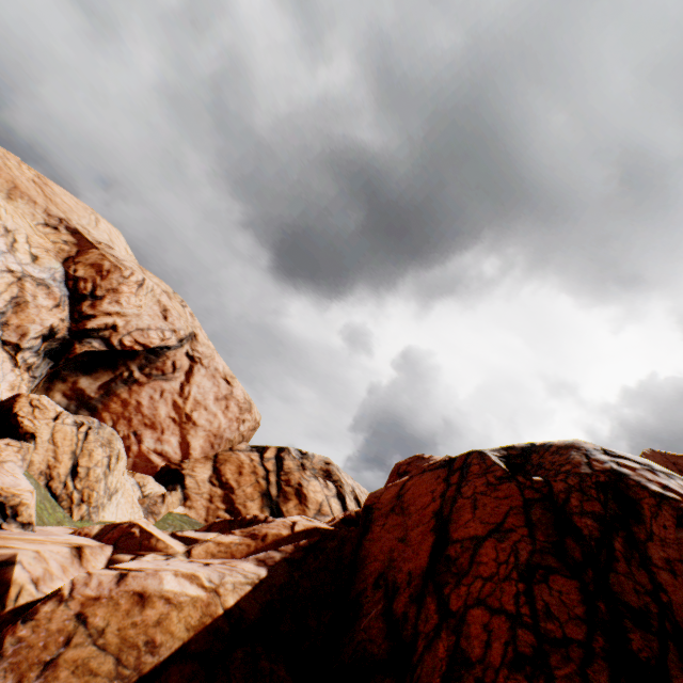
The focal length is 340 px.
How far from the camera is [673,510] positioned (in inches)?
426

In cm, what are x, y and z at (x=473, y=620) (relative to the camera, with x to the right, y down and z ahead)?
(354, 750, 918)

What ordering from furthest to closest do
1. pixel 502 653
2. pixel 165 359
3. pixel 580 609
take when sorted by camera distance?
pixel 165 359 > pixel 580 609 > pixel 502 653

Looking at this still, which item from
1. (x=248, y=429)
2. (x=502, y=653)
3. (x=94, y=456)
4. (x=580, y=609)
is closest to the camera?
(x=502, y=653)

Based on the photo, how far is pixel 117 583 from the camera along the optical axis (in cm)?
967

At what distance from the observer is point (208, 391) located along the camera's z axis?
4053 centimetres

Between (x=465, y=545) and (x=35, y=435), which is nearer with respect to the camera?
(x=465, y=545)

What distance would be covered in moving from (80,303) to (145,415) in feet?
40.5

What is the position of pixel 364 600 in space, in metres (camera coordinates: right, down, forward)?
(0.84, 9.42, 12.43)

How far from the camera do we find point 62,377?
31.4 m

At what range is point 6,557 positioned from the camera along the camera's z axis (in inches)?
440

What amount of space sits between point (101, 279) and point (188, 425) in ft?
56.2

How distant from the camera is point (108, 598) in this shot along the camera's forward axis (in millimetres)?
9234

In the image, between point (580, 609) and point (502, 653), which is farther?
point (580, 609)

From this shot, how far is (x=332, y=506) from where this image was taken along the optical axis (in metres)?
39.2

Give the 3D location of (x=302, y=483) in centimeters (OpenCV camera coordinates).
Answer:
(-446, 1630, 3906)

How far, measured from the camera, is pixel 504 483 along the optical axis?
12.8 metres

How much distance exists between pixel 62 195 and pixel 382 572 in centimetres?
4888

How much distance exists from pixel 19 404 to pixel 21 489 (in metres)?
8.28

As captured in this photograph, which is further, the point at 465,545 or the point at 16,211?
the point at 16,211

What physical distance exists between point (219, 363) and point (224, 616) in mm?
34952

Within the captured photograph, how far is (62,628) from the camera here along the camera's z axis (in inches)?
328

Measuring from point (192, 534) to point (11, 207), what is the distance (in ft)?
103
